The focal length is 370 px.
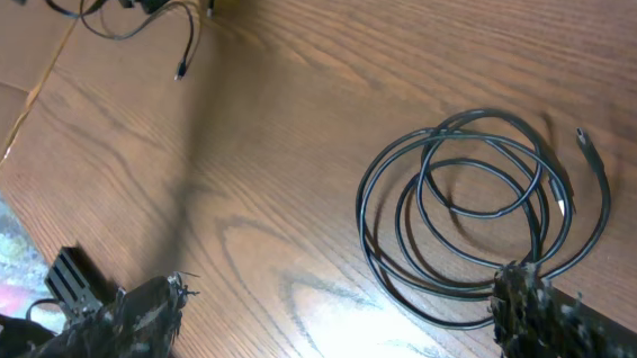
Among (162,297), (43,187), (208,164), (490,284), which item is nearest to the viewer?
(162,297)

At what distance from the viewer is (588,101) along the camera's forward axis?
28.0cm

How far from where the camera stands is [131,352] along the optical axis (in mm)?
81

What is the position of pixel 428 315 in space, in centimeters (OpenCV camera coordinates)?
(9.2, 11.4, 30.3)

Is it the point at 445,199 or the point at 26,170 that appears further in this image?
the point at 26,170

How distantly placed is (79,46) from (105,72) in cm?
13.4

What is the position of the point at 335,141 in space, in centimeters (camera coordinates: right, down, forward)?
(1.8, -4.0, 38.3)

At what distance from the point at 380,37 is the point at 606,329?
0.368 metres

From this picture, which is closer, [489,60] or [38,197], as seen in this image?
[489,60]

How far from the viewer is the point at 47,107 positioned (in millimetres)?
709

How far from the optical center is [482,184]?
0.305 metres

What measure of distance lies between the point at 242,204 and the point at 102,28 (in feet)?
1.643

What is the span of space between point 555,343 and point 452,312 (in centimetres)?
24.5

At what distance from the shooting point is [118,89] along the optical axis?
0.604m

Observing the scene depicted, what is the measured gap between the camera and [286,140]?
41.4 centimetres

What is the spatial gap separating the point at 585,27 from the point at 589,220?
15.9 cm

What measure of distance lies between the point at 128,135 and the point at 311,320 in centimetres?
40.6

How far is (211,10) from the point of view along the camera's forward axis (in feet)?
1.744

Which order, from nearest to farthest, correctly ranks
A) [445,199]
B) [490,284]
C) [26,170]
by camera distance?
[490,284]
[445,199]
[26,170]

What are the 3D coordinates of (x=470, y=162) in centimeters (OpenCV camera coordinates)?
(13.2, -1.4, 31.2)

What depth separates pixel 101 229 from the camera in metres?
0.543

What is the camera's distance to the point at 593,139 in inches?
10.74

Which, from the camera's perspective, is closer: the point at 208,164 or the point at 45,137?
the point at 208,164
